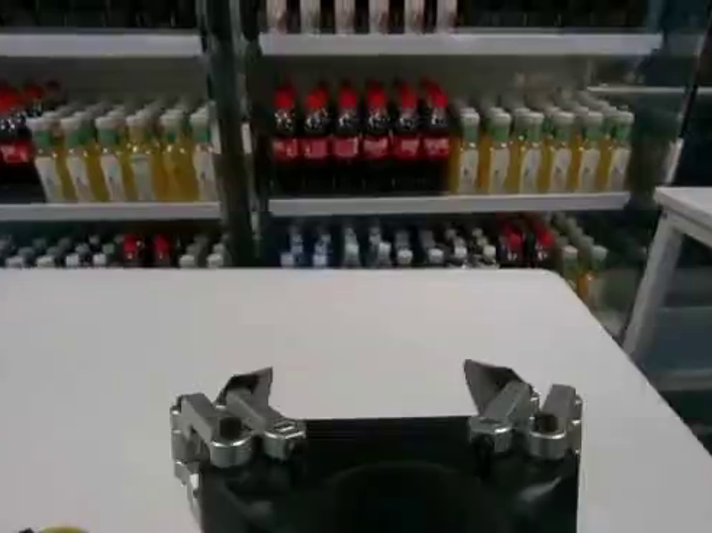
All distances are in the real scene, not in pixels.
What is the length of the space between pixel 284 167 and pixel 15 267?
70.9 cm

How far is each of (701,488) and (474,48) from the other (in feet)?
3.08

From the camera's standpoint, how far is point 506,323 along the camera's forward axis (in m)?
0.54

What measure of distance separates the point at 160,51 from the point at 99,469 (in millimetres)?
929

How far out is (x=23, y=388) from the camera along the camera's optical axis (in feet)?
1.43

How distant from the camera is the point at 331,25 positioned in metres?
1.05

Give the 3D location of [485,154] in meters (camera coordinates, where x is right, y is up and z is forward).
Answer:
(0.301, 0.261, 1.119)

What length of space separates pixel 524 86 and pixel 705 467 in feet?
4.02

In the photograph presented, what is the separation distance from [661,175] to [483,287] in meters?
0.71

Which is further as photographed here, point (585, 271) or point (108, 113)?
point (585, 271)

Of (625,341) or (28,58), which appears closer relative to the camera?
(625,341)

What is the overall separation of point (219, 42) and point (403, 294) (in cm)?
65.1

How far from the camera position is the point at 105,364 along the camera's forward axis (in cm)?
46.9

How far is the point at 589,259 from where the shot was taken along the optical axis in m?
1.23

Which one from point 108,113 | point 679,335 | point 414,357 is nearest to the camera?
point 414,357

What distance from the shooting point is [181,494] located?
33.2 cm

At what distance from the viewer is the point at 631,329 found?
3.654ft

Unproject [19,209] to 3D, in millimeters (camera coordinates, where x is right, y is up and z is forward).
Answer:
(-780, 132, 1114)

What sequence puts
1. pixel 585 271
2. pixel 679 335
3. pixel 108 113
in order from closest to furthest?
pixel 108 113, pixel 585 271, pixel 679 335

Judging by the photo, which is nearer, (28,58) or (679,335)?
(28,58)

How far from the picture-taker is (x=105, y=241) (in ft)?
4.27

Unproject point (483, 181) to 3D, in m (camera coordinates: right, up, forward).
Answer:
(0.305, 0.202, 1.147)

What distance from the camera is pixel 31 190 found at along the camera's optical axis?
114.1 cm
